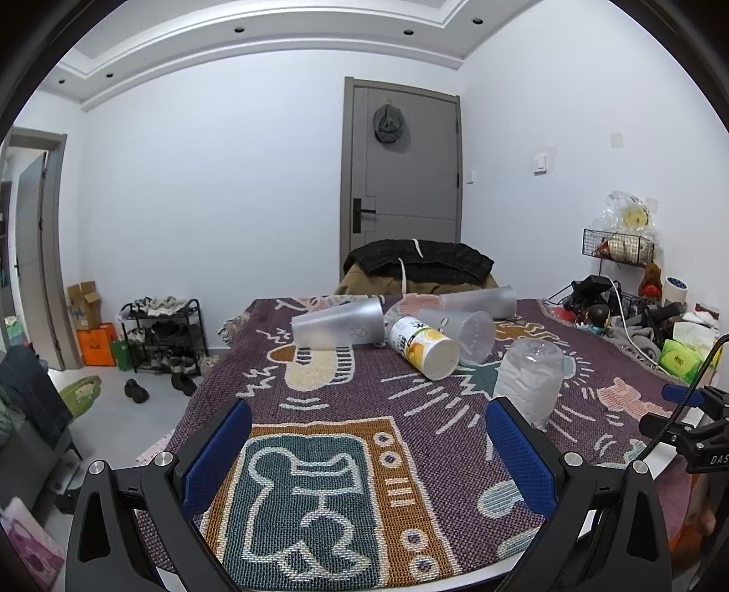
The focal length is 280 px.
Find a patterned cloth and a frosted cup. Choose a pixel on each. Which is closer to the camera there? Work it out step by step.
Patterned cloth: pixel (368, 475), depth: about 22.0 cm
Frosted cup: pixel (350, 323), depth: about 46.3 cm
Compare the depths: 22.0 < 46.3
Answer: patterned cloth
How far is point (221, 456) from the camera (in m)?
0.08
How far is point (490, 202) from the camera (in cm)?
154.2
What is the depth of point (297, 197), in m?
1.69
